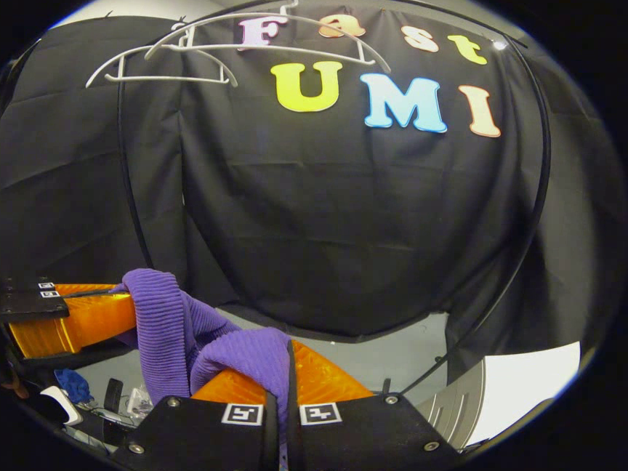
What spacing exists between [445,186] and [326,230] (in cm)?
57.3

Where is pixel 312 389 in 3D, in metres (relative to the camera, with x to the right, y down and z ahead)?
(0.003, 0.080, 0.085)

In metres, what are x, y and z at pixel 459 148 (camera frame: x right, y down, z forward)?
(0.628, -0.402, 0.773)

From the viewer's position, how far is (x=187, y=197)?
108.5 centimetres

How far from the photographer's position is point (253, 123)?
0.901 metres

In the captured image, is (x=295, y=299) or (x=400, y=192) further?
(x=295, y=299)

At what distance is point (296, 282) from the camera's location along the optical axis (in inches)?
45.59

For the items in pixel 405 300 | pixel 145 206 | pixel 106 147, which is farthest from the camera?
pixel 405 300

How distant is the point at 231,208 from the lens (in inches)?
42.35

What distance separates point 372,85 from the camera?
75.1cm

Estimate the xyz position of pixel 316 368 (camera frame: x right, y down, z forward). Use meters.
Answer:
(0.004, 0.080, 0.107)

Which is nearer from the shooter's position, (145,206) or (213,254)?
(145,206)

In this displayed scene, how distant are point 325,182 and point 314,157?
0.426ft

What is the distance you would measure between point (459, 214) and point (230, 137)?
110.7 centimetres

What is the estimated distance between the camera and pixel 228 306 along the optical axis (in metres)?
1.327

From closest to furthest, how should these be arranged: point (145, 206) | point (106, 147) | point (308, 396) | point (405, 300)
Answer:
1. point (308, 396)
2. point (106, 147)
3. point (145, 206)
4. point (405, 300)

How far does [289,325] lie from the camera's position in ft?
4.150

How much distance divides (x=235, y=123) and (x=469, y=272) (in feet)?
4.629

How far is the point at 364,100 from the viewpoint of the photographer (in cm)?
78.9

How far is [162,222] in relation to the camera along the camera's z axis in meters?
0.977

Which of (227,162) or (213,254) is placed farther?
(213,254)

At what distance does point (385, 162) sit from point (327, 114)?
32.4 cm

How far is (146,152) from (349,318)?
1.410 metres
